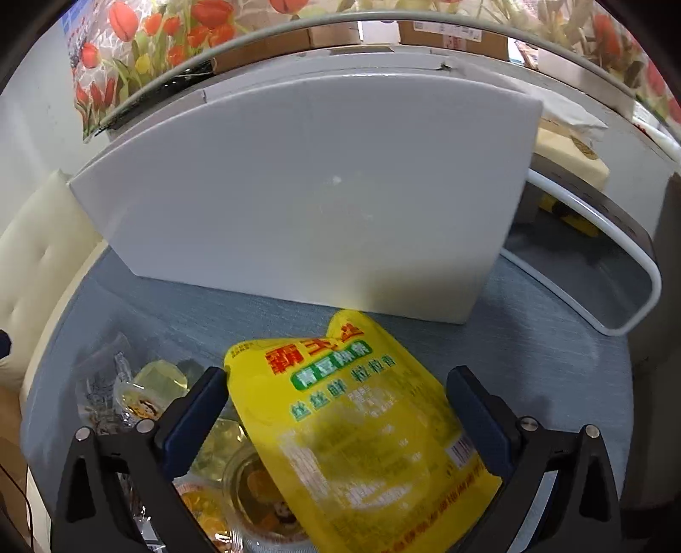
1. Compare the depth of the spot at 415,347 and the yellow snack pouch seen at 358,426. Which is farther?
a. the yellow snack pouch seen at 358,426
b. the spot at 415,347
b. the spot at 415,347
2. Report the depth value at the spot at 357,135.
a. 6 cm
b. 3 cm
a. 6 cm
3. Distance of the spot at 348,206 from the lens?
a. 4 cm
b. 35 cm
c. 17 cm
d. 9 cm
d. 9 cm
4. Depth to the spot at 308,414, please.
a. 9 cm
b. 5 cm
a. 9 cm
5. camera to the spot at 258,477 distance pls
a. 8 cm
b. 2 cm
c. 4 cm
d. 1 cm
a. 8 cm
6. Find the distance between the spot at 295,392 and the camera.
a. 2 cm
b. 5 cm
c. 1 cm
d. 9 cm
d. 9 cm
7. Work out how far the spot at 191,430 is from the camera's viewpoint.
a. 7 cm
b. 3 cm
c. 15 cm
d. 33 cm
a. 7 cm
